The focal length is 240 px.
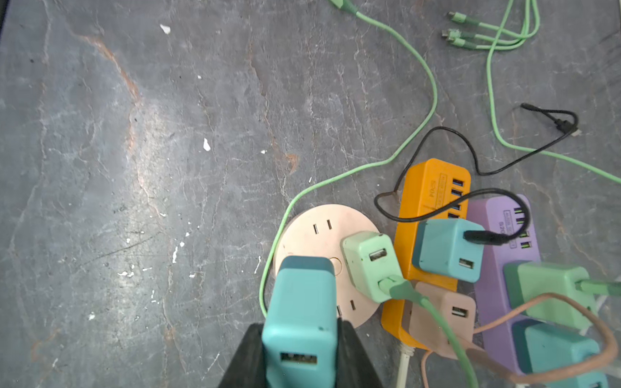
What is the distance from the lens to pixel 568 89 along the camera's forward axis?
1.047 ft

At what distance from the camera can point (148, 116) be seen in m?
0.22

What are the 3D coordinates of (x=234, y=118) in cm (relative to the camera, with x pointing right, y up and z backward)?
(-7.6, 7.0, -23.3)

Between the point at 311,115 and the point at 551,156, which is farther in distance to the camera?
the point at 551,156

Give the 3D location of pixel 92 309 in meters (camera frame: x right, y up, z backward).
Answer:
(-0.184, -0.091, -0.190)

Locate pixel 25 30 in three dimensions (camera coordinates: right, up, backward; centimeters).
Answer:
(-26.2, 14.1, -20.6)

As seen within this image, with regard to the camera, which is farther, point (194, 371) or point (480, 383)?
point (480, 383)

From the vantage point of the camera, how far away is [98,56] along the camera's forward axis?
0.707ft

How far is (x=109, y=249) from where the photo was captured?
0.650ft

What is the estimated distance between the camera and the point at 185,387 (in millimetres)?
197

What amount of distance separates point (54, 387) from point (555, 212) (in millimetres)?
514

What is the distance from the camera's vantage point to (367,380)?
64 mm

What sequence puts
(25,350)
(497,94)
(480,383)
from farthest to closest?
(497,94)
(480,383)
(25,350)

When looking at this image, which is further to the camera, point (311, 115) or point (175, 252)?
point (311, 115)

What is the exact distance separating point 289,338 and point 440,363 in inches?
9.54

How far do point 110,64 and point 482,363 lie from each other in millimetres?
362

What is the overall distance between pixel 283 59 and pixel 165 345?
0.28 metres

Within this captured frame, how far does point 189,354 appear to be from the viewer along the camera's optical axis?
20.0 centimetres

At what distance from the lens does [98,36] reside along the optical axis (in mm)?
217

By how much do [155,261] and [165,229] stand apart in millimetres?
27

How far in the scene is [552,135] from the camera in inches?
12.03

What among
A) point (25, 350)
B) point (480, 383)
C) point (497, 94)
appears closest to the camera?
point (25, 350)

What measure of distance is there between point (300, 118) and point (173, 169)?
0.13 meters
